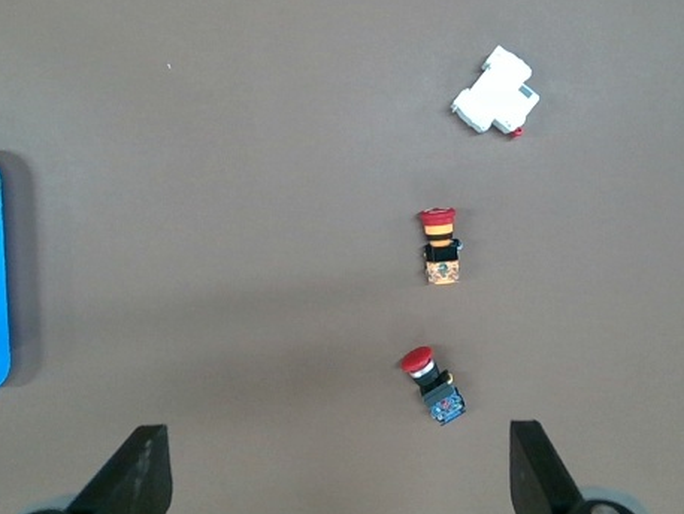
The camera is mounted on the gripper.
**between the spot at pixel column 93, row 466 and the spot at pixel column 418, row 97 which is further from camera**
The spot at pixel column 93, row 466 is deeper.

**I want to know how far the spot at pixel column 93, row 466 is from the spot at pixel column 97, row 41.**
Approximately 47.8 centimetres.

**Can you tell how far the spot at pixel column 157, row 21 is from the camera?**
It's 61.5 centimetres away.

**In three-dimensional space, how far apart are the spot at pixel column 395, row 36 and the spot at pixel column 505, row 323?**
The distance is about 32.9 centimetres.

**the camera and the spot at pixel column 505, row 323 less than 150 centimetres apart?**
Yes.

